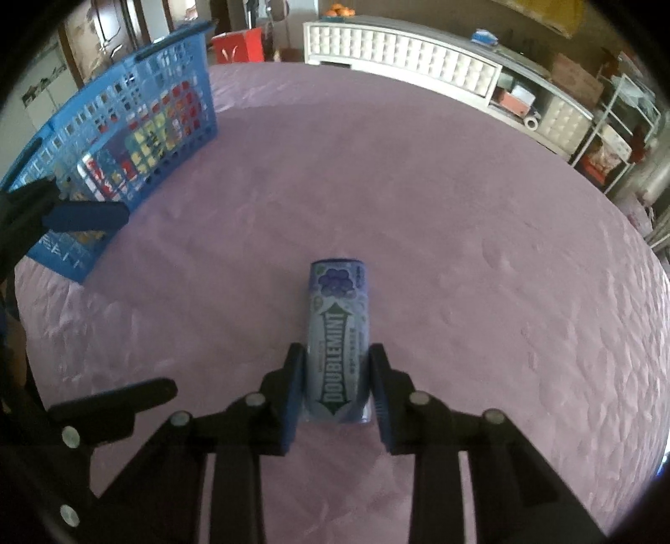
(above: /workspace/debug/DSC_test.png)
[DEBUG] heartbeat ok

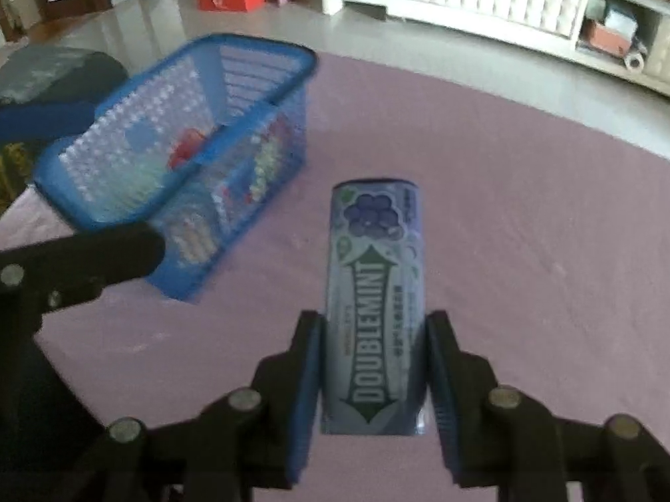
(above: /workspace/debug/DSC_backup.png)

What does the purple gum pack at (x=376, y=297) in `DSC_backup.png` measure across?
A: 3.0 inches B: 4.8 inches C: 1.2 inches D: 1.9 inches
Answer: C: 1.2 inches
